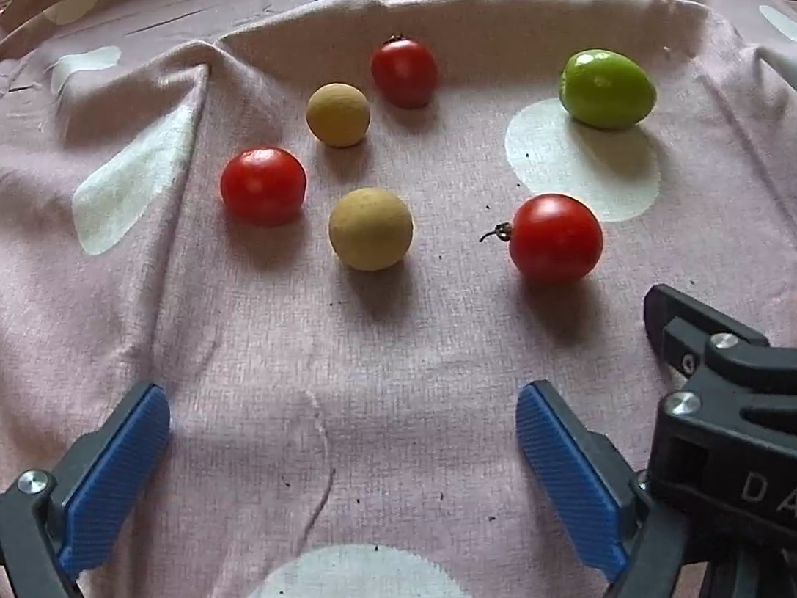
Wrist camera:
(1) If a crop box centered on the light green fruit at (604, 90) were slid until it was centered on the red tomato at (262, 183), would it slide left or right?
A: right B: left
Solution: B: left
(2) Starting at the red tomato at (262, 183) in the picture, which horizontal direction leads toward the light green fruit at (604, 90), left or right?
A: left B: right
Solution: B: right
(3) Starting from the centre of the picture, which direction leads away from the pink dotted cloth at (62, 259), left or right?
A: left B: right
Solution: B: right
